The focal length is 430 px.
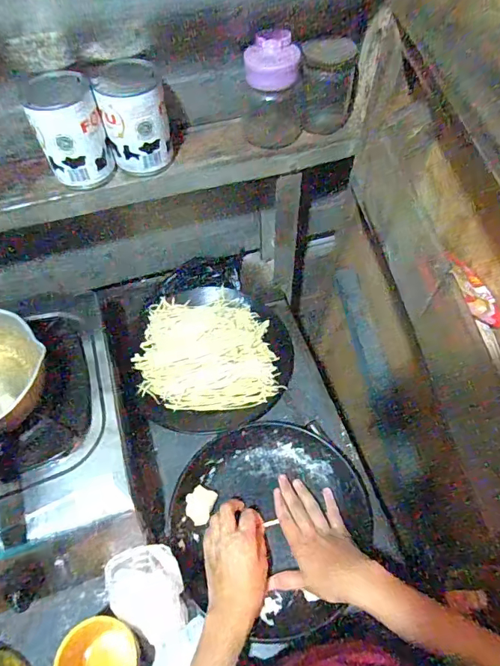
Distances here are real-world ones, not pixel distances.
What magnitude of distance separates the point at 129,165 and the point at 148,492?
0.419 metres

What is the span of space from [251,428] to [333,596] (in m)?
0.233

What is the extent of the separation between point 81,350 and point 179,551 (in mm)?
290

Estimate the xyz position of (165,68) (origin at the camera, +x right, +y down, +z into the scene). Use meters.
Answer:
(-0.097, -0.304, 0.497)

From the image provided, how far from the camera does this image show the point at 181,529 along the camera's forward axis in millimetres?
559

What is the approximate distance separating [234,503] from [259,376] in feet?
0.634

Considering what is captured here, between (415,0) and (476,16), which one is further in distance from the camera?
(415,0)

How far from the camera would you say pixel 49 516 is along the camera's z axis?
1.609ft

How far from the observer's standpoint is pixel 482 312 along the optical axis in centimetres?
37.1

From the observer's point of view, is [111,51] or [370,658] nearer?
[370,658]

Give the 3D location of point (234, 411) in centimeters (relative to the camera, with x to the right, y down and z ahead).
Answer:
(-2.3, 11.8, 64.9)

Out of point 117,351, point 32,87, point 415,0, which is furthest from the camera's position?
point 117,351

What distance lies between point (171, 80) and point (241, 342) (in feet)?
1.244

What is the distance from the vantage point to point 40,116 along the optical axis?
17.85 inches

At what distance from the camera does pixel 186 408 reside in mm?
666

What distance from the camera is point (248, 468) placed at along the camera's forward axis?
0.613m

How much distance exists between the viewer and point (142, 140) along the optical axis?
49.4 cm

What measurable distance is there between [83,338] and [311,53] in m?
0.458

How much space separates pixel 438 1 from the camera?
0.376 metres

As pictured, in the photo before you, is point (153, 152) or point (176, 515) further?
point (176, 515)

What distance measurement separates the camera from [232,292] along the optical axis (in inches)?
29.80

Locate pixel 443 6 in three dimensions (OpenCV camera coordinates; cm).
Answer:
(16.7, -28.1, 37.3)

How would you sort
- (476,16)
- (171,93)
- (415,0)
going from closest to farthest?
(476,16)
(415,0)
(171,93)
